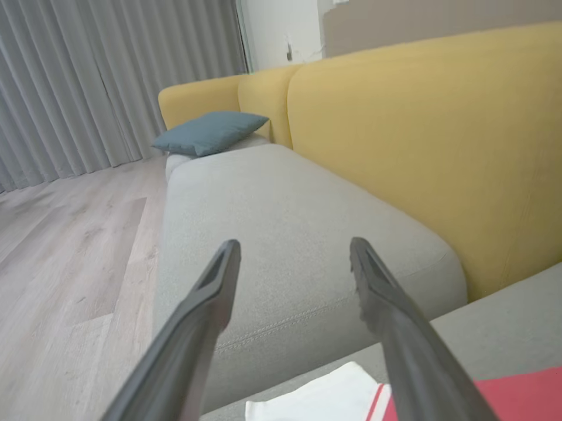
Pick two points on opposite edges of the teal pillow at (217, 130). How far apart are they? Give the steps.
Physical span ≈ 49.7 cm
Edges: (167, 151), (256, 115)
Span in pixels = √((256 - 167)² + (151 - 115)²) = 96 px
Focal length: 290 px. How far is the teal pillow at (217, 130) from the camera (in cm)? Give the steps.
Distance from the camera = focal length × physical span / span in pixels = 290 × 49.7 / 96 = 150.1 cm
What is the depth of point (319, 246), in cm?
52.9
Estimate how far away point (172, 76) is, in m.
2.97
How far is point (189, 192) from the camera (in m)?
0.90
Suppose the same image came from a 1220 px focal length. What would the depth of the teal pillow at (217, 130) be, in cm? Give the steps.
Distance from the camera = focal length × physical span / span in pixels = 1220 × 49.7 / 96 = 631.6 cm
